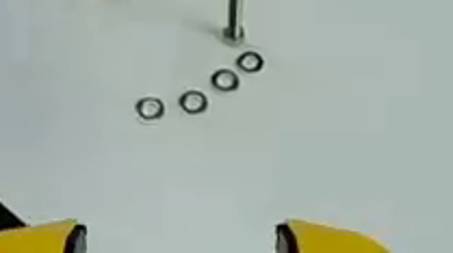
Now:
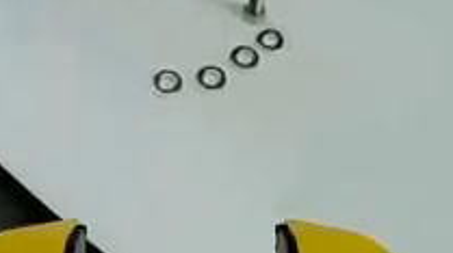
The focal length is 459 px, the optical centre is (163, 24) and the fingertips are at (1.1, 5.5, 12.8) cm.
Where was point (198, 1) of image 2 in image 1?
[178, 26]
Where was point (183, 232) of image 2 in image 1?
out of view
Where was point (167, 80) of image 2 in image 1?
[150, 107]
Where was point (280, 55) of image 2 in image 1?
[260, 76]
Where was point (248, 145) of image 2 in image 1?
[232, 166]
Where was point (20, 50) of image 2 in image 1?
[5, 82]
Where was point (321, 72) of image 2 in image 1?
[303, 88]
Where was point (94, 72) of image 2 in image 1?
[78, 102]
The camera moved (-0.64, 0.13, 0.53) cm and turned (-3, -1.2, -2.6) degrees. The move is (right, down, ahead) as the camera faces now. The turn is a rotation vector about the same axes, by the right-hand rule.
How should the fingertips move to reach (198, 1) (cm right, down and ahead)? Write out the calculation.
Same point in image 1: (178, 26)
Lens distortion: too large to triangulate
Estimated depth ≈ 33.8 cm
Right of the camera = (x - centre x) × depth / focal length = (198 - 163) × 33.8 / 459 = 2.6 cm
Down from the camera = (y - centre y) × depth / focal length = (1 - 24) × 33.8 / 459 = -1.7 cm
Offset = (right, down, depth) - fingertips = (2.6, -1.7, 33.8) - (1.1, 5.5, 12.8) = (1.5, -7.2, 21.0) cm
If I closed now, would that point be between the fingertips? no
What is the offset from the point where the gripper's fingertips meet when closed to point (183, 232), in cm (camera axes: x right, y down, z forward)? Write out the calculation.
Same point in image 1: out of view, so can't triangulate
Estimated depth ≈ 23.2 cm
Right of the camera ≈ 1.1 cm
Down from the camera ≈ 11.4 cm
Offset = (right, down, depth) - fingertips = (1.1, 11.4, 23.2) - (1.1, 5.5, 12.8) = (0.0, 5.9, 10.4) cm
If I closed now, would that point be between the fingertips? no
